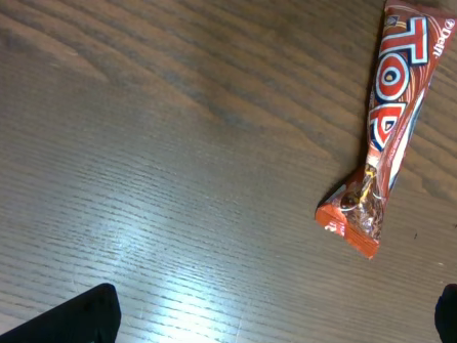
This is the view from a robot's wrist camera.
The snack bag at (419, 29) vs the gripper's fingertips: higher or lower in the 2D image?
Higher
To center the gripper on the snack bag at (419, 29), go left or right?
Right
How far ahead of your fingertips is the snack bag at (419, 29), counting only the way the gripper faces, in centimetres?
16.6 centimetres
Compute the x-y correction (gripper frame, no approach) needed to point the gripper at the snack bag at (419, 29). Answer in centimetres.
Right 9.2 centimetres and up 6.9 centimetres
